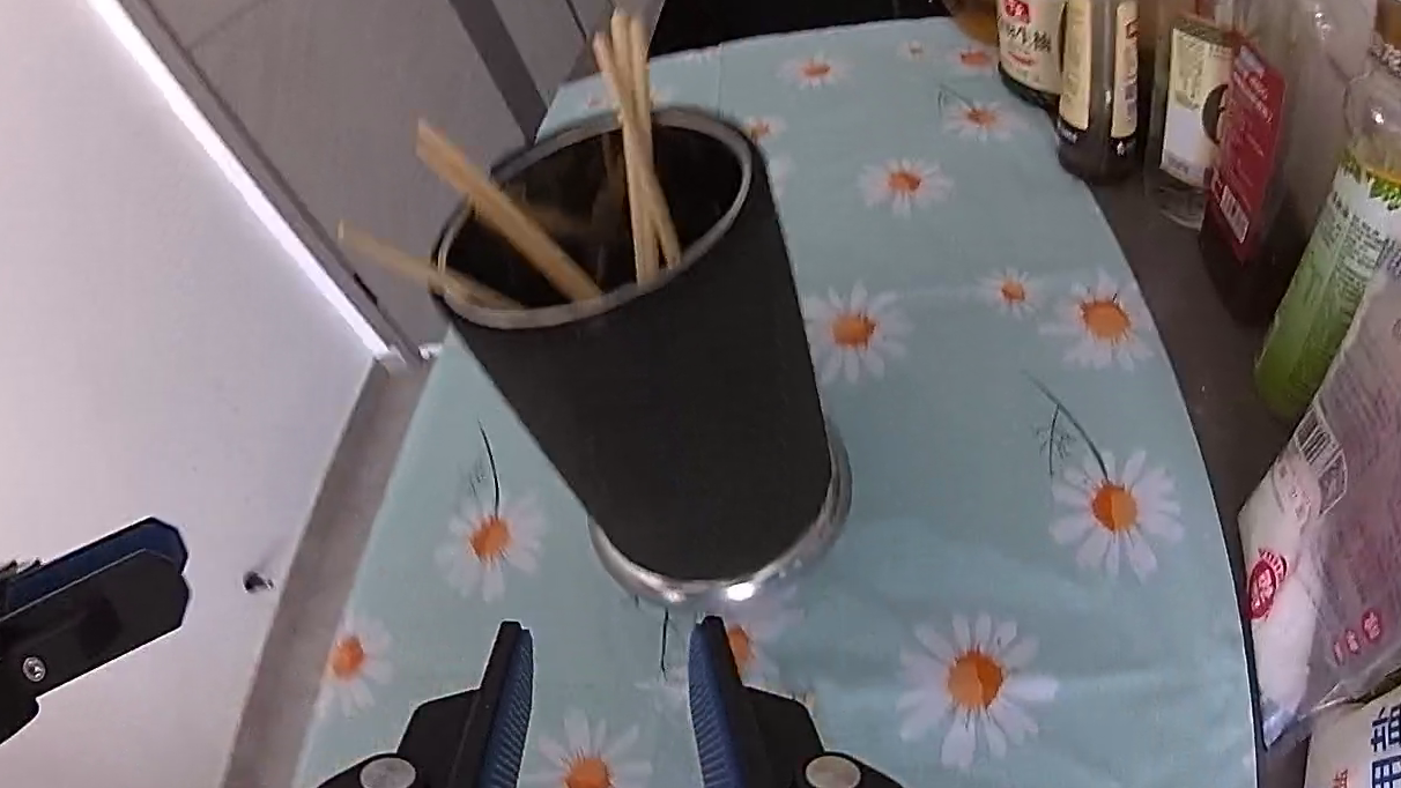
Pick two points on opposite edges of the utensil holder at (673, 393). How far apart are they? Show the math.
Actual span ≈ 9.4 cm
Edge pixels: (506, 401), (802, 321)
Span in the image = √((802 - 506)² + (401 - 321)²) = 307 px
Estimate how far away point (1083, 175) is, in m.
0.336
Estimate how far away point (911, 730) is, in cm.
23.2
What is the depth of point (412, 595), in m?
0.351
